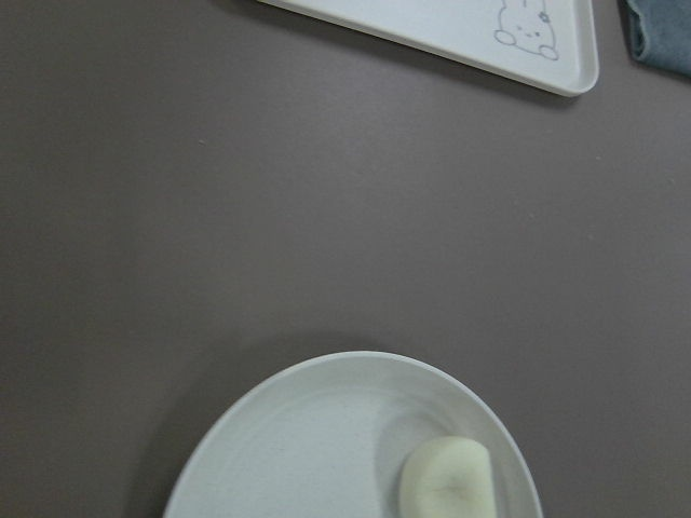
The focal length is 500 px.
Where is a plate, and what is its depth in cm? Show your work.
Pixel: (315, 442)
Edges: (207, 434), (509, 434)
Apparent size = 509 - 207 = 302 px
Actual size ≈ 15.7 cm
Depth = focal length × actual size / apparent size = 500 × 15.7 / 302 = 26.0 cm
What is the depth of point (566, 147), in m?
0.379
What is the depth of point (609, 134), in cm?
39.9
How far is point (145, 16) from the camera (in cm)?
29.0
